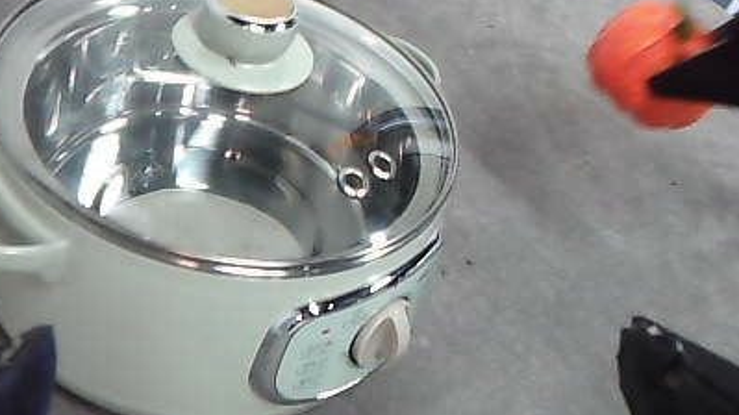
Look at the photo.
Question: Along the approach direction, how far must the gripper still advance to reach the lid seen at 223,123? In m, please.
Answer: Approximately 0.392 metres.

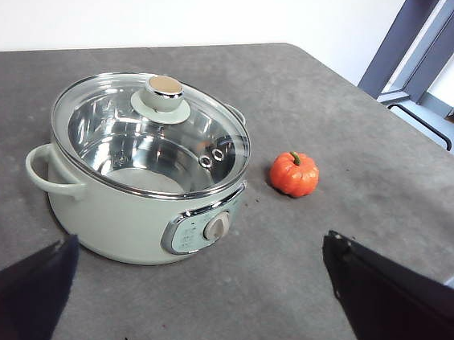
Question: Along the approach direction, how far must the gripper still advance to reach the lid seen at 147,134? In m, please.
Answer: Approximately 0.407 metres.

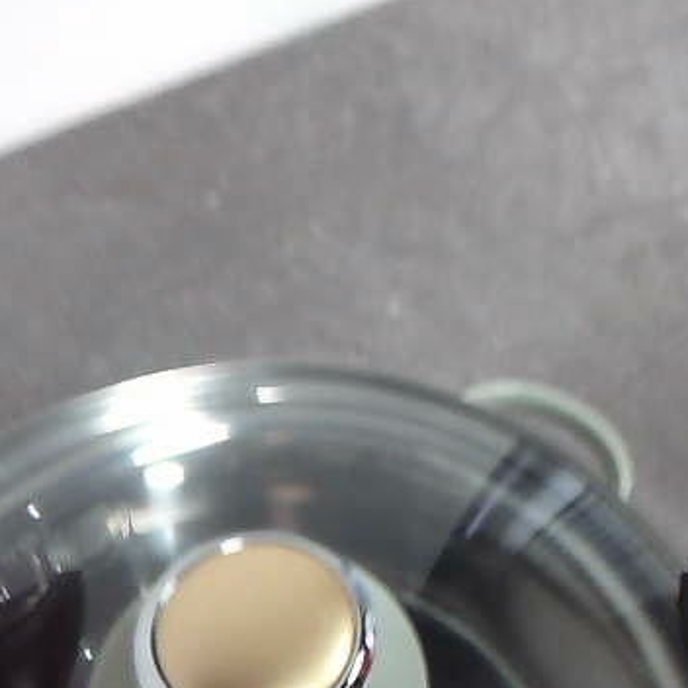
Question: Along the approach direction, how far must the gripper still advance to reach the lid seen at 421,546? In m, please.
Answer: Approximately 0.148 metres.

